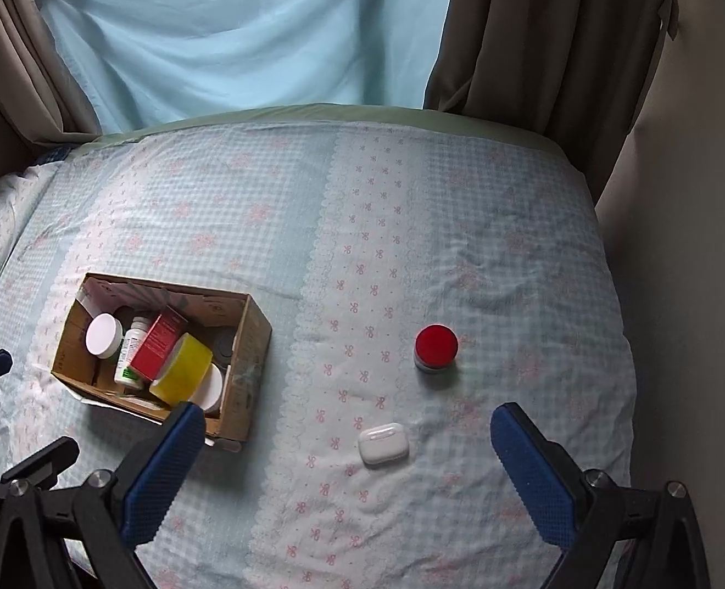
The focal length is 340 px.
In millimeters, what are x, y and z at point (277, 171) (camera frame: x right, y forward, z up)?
(-148, 553, 218)

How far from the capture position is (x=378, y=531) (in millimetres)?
302

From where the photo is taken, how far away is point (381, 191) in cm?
51.9

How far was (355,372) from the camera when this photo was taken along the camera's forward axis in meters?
0.394

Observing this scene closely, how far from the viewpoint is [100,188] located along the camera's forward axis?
1.944 ft

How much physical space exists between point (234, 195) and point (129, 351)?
0.312 metres

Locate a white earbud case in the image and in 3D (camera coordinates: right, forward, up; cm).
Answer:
(382, 443), at (2.3, 34.3, -16.2)

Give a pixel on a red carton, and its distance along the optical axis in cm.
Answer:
[156,342], 36.6 cm

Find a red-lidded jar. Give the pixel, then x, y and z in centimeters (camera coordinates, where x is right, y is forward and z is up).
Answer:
(434, 348), at (8.1, 36.7, -5.9)

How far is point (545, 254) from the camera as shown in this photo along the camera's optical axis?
45.5 cm

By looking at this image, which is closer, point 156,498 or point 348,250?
point 156,498

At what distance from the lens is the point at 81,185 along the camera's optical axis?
0.611 meters

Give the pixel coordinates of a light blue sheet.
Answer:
(235, 18)

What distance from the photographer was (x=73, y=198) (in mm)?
591

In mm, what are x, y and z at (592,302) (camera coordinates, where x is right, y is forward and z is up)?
(346, 420, -8)

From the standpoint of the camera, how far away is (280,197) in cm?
52.4

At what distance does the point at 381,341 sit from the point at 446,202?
248 mm

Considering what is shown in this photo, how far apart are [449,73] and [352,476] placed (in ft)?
2.429

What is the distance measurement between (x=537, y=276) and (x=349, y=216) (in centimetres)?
29.1

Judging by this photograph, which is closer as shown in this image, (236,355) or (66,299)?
(236,355)

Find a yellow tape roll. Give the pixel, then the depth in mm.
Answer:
(180,369), 325 mm

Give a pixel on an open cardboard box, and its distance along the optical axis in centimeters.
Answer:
[250,342], 35.2 centimeters

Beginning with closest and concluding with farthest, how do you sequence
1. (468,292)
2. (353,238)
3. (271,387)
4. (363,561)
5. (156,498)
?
(156,498)
(363,561)
(271,387)
(468,292)
(353,238)
